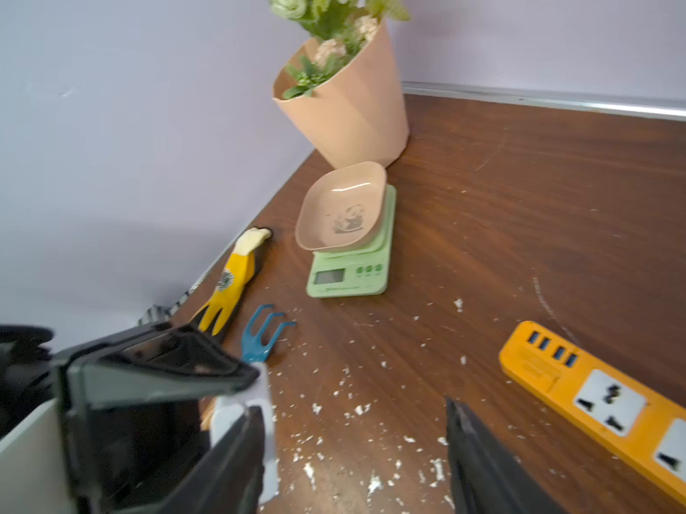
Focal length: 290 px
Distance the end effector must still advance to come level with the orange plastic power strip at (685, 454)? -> 0.058 m
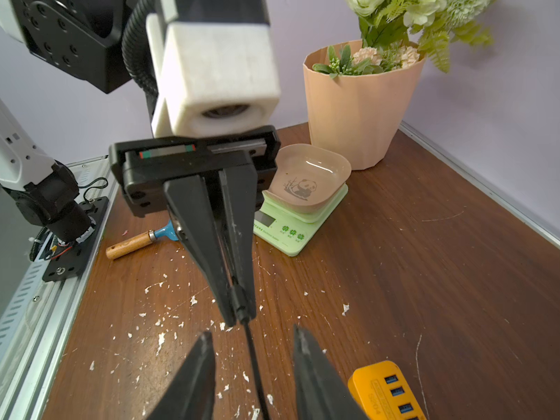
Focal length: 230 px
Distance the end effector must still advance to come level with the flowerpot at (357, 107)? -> 0.355 m
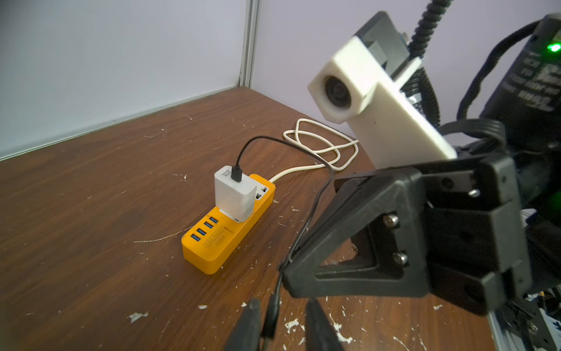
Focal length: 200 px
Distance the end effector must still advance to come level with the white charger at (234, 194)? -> 0.150 m
